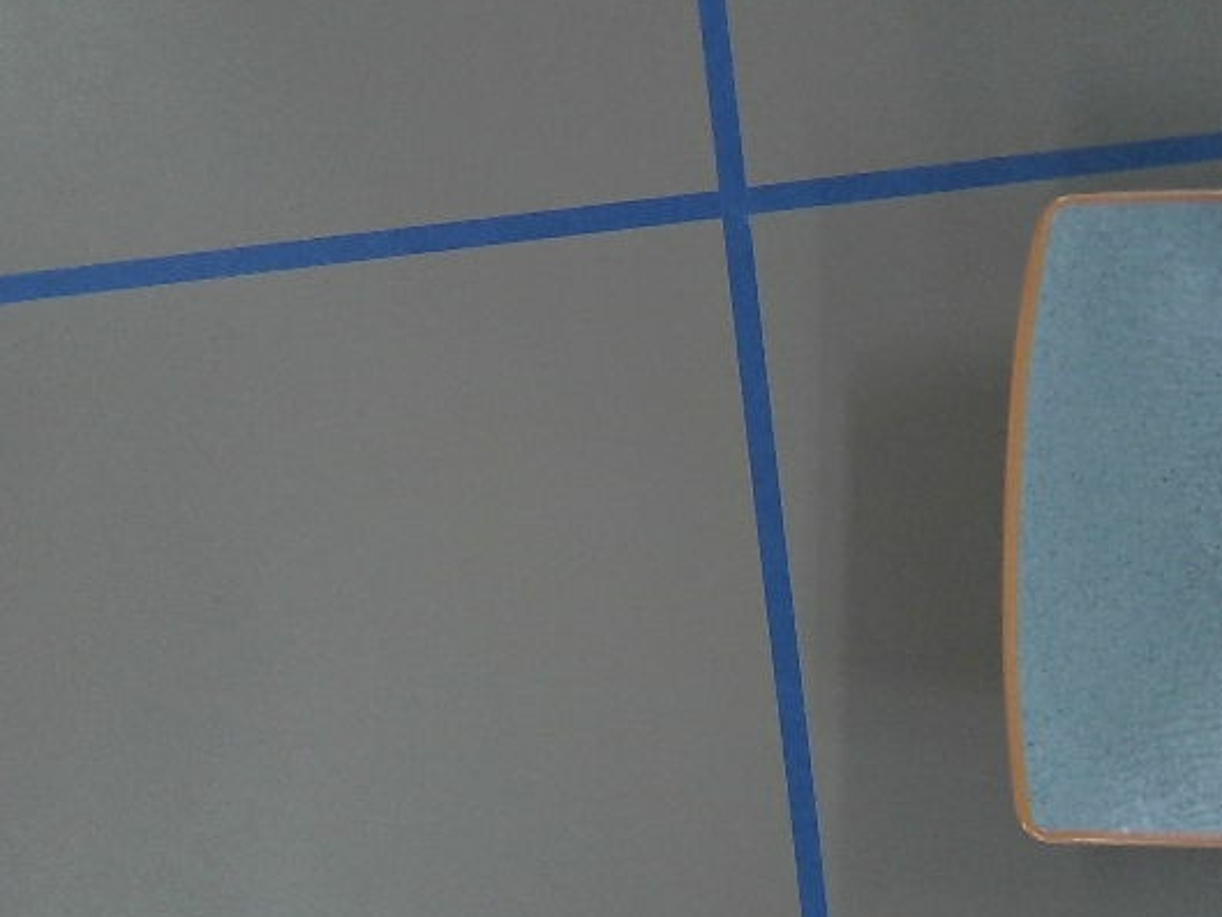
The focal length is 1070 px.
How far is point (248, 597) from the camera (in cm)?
40.3
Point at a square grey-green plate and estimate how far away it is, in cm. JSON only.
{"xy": [1176, 493], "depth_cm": 35.5}
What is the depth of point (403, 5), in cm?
38.9
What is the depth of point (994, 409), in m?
0.399
